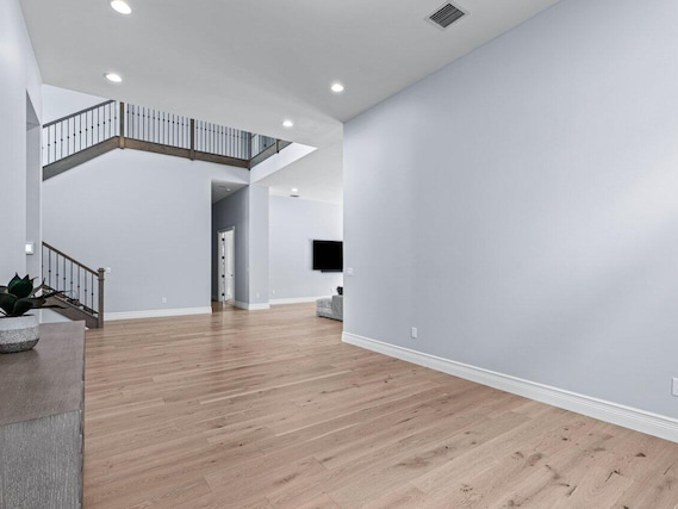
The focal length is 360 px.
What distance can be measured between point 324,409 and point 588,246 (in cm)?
228

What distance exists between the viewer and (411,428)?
7.88ft

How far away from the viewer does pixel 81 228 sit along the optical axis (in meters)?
6.85

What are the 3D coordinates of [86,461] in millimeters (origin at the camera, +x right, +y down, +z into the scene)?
(-1376, 1130, 1970)

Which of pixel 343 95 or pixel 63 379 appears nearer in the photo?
pixel 63 379

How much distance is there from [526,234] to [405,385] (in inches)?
66.0

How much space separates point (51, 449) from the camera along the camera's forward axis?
871 millimetres

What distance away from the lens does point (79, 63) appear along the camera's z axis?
370 centimetres

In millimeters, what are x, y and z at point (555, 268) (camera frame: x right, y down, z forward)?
(1691, 111, 2805)

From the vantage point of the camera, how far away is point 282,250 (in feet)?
33.3

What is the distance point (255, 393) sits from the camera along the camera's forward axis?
3.04 m

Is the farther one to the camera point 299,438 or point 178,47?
point 178,47

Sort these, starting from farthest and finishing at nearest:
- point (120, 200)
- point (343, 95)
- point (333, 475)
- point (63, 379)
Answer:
point (120, 200) → point (343, 95) → point (333, 475) → point (63, 379)

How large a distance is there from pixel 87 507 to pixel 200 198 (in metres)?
7.15

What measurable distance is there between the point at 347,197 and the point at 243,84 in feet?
6.18

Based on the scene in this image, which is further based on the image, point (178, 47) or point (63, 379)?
point (178, 47)

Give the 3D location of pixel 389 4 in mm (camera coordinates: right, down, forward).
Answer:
(399, -1985, 2858)

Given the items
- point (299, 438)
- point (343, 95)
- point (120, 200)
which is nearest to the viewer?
point (299, 438)

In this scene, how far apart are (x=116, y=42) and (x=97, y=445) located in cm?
339

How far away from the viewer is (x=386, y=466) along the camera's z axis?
1.95 m

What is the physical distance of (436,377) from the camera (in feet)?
11.5

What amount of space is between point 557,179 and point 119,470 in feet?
11.3

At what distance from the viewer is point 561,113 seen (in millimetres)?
2791
